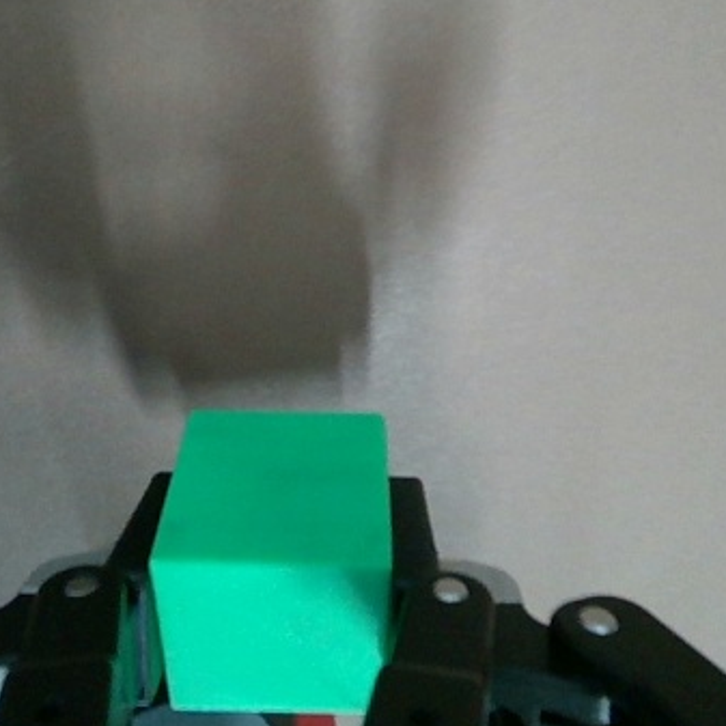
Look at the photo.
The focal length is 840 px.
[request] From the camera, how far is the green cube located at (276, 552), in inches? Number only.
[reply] 4.7
